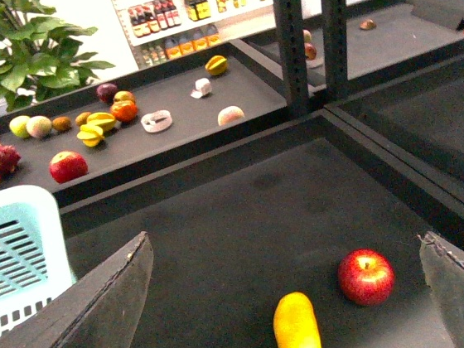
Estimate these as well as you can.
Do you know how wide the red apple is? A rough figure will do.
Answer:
Best guess: 8 centimetres.
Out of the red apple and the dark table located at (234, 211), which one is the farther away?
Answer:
I think the dark table.
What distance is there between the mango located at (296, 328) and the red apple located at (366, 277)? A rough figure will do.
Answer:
The distance is about 12 centimetres.
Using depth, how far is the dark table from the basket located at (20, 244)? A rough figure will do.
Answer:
Roughly 40 centimetres in a straight line.
